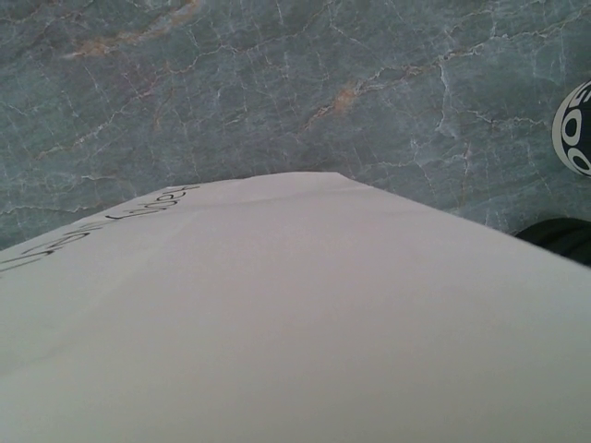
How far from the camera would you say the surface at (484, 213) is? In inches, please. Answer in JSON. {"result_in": 9.2}
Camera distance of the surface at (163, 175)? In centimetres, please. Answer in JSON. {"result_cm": 24.3}
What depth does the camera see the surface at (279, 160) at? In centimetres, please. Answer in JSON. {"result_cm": 23.6}
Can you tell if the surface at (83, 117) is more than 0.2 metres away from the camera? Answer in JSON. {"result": true}
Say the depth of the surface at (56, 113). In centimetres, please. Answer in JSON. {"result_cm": 24.1}
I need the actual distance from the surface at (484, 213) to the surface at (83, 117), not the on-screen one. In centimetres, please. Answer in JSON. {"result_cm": 27.3}
